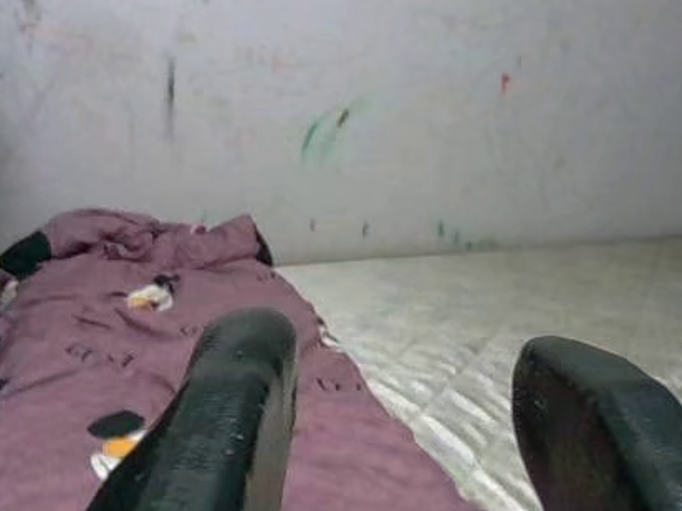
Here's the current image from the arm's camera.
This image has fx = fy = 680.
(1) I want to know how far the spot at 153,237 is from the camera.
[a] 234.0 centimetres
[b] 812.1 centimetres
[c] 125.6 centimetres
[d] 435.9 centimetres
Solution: c
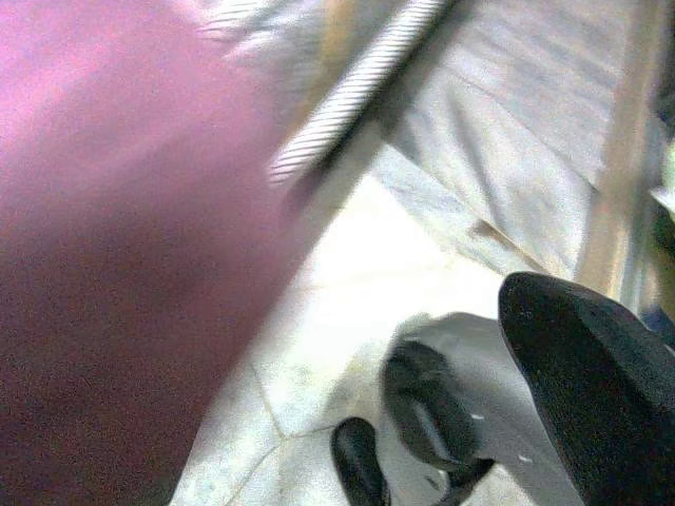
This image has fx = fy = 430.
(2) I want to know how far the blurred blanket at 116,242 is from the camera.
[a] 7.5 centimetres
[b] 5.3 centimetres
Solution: a
